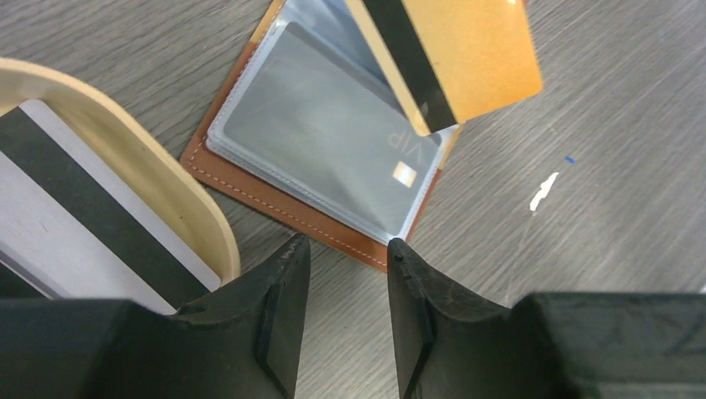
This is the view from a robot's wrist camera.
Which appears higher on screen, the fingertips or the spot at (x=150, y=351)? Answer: The fingertips.
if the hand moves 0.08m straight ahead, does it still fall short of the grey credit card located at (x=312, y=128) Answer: No.
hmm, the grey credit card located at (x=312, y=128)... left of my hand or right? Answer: left
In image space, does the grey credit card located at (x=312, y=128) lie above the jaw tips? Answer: Yes.
